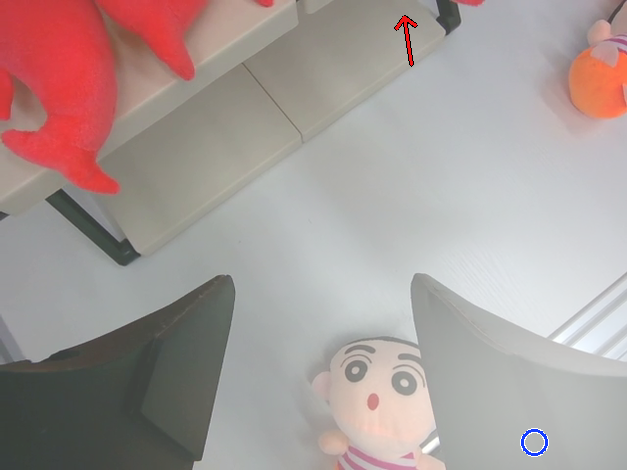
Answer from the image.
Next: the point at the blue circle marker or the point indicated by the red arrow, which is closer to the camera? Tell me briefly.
Going with the point at the blue circle marker.
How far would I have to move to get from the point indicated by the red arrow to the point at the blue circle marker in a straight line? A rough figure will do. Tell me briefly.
Roughly 52 cm.
